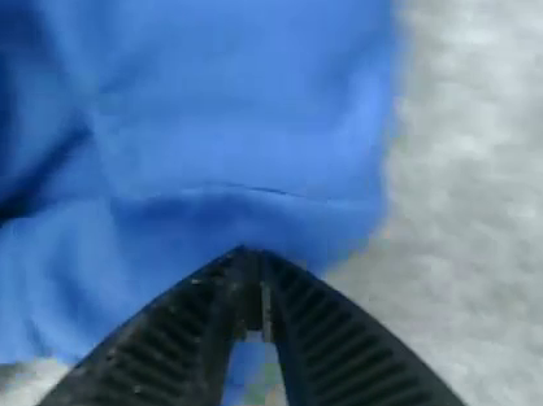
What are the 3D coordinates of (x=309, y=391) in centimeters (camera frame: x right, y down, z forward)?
(0.6, 2.9, 9.2)

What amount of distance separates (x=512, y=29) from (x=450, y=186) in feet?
0.125

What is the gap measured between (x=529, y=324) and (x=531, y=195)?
38 mm

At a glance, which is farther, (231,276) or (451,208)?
(451,208)

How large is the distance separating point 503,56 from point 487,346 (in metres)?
0.079

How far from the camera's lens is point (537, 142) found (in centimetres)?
13.4

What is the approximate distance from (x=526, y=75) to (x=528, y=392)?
91 millimetres

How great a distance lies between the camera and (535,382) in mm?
163

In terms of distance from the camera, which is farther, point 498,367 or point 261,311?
point 498,367

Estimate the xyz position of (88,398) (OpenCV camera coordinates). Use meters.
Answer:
(-0.027, 0.029, 0.090)

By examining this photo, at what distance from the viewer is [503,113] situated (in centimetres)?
13.2

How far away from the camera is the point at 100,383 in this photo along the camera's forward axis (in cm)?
9.3

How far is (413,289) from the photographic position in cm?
15.4

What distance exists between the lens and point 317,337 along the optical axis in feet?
0.338

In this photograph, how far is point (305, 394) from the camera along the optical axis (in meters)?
0.092

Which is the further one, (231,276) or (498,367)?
(498,367)

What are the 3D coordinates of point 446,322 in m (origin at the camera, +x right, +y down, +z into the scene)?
(0.047, 0.032, 0.158)

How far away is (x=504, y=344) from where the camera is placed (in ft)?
0.521

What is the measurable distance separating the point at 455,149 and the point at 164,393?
0.086 metres

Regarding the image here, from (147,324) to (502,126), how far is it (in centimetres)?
8.9

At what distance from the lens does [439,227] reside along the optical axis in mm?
146
